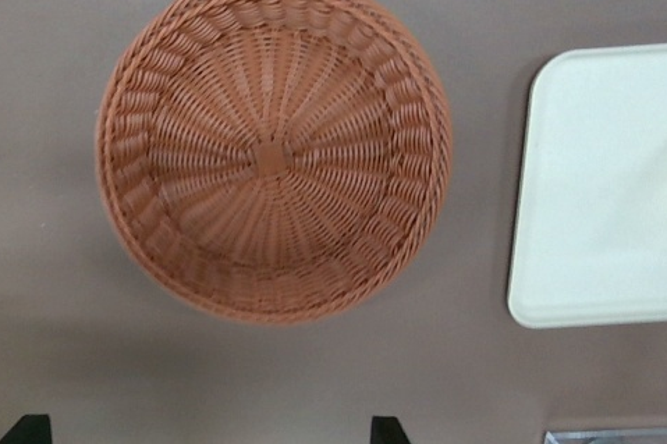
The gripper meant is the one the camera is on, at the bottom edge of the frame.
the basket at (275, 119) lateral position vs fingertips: Right by 0.031 meters.
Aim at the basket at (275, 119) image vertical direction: Up.
